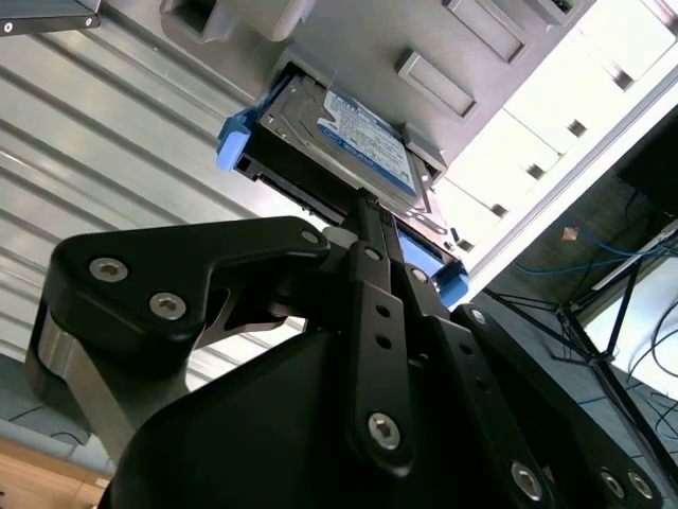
In camera coordinates, the disk near (366, 134) has a depth of 23.1 cm.
The picture puts pixel (394, 243) at a depth of 13.9 cm.
In camera coordinates, pixel (161, 391) has a depth of 7.1 cm.
